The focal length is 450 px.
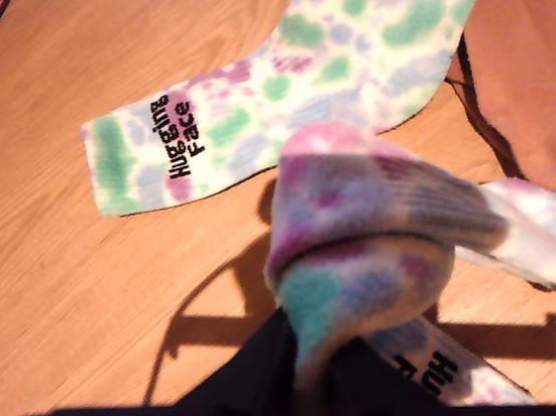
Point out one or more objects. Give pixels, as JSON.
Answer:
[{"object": "tie-dye sock", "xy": [362, 233]}]

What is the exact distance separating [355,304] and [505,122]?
0.153 metres

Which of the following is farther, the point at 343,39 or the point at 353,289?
the point at 343,39

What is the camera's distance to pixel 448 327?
0.216 meters

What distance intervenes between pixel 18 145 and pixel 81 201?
6.6cm

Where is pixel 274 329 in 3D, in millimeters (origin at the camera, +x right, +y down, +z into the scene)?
(-1, 30, 111)

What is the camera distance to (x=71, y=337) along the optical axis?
26.5cm

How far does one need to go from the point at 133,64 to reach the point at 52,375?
194 mm

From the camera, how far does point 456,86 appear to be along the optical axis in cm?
23.7

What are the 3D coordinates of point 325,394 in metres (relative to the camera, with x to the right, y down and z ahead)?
(0.011, 0.042, 0.101)

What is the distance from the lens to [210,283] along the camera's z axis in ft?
0.825

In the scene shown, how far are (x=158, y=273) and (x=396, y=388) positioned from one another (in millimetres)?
199

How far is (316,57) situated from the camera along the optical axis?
249mm

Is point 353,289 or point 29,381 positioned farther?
point 29,381

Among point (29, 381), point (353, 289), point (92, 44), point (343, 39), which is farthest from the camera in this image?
point (92, 44)

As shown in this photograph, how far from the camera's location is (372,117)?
0.235 m

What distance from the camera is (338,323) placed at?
3.74 inches

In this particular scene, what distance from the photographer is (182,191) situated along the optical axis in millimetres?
258
